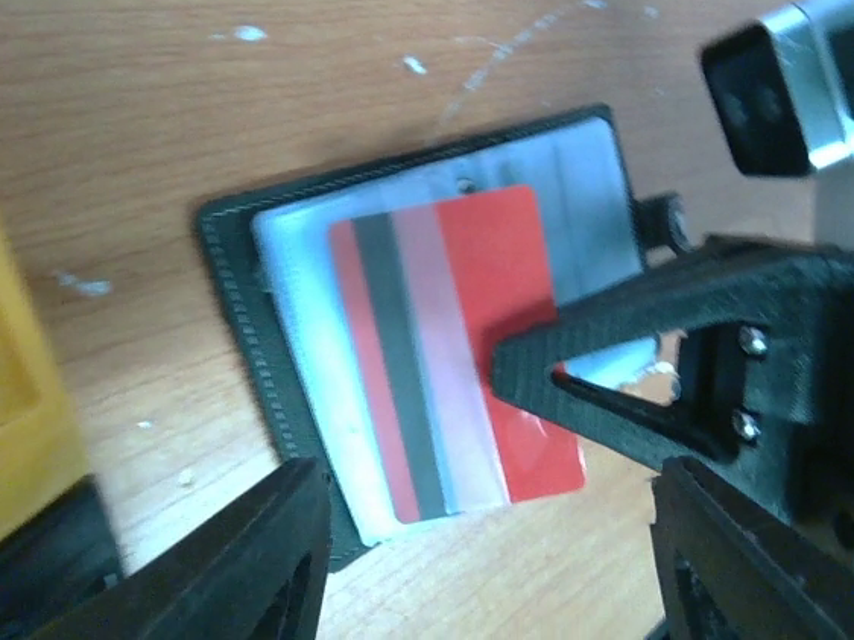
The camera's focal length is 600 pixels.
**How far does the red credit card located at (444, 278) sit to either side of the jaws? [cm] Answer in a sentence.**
The TCP must translate sideways to align with the red credit card located at (444, 278), by 1.2 cm to the left.

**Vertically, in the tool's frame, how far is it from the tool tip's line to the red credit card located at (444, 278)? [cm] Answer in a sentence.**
To bring the jaws onto the red credit card located at (444, 278) vertically in the wrist view, the gripper should travel 0.5 cm up.

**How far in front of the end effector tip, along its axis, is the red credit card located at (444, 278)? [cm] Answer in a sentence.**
Looking down the gripper's axis, the fingertips are behind the red credit card located at (444, 278) by 7.0 cm.

